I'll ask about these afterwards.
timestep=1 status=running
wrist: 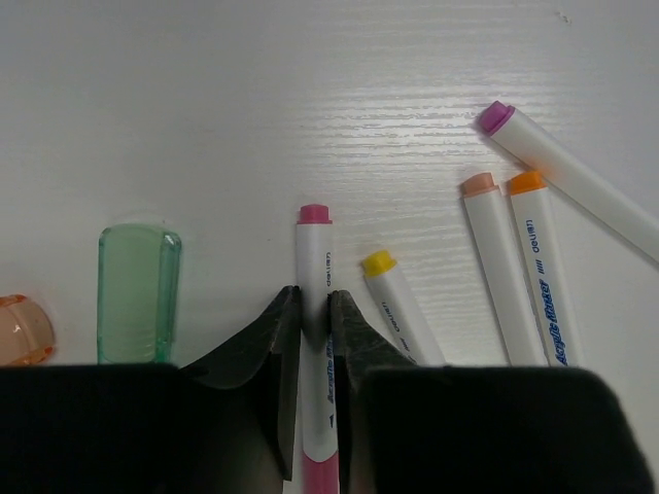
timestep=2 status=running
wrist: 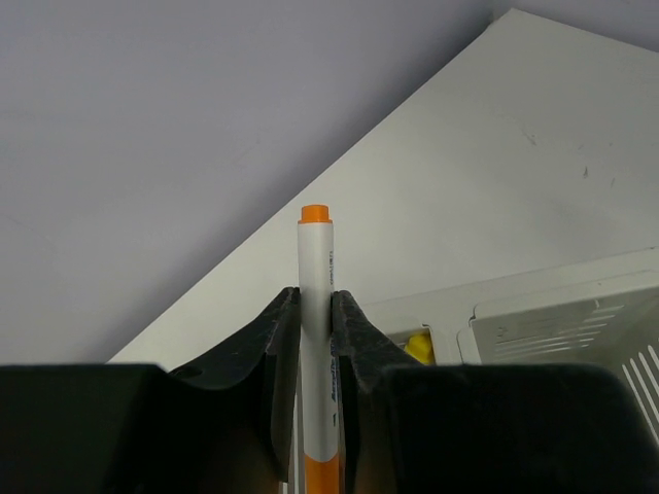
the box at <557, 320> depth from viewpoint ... 17cm
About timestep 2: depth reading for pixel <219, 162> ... 34cm
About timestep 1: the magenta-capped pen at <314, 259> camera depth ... 15cm
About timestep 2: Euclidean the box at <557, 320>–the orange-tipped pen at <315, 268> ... 11cm
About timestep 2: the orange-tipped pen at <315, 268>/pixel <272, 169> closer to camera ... The orange-tipped pen at <315, 268>
